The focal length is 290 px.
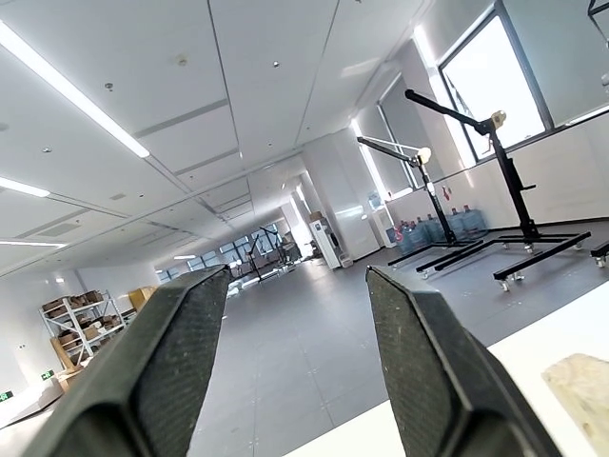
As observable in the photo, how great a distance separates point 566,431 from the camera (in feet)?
1.015

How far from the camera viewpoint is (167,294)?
70mm

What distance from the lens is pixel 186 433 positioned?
0.242ft

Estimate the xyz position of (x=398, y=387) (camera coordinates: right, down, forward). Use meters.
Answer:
(0.024, 0.036, 0.075)

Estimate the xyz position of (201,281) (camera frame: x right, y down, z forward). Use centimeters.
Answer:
(-2.7, 0.8, 7.6)

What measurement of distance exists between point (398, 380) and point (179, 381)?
0.054 metres

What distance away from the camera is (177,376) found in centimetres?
6.7

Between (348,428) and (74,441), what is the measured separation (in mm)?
457

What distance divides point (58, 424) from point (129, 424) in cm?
1.2

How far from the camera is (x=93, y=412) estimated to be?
2.06 inches

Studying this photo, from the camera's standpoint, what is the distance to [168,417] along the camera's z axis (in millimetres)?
66

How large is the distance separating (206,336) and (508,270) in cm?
259.3

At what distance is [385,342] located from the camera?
0.273ft

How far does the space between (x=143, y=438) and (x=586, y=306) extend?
0.657 metres

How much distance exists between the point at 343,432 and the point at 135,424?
17.55 inches

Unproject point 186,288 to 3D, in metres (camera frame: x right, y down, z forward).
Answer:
(-0.029, 0.010, 0.071)

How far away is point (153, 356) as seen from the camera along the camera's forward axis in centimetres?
6.0

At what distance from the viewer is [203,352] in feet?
0.258
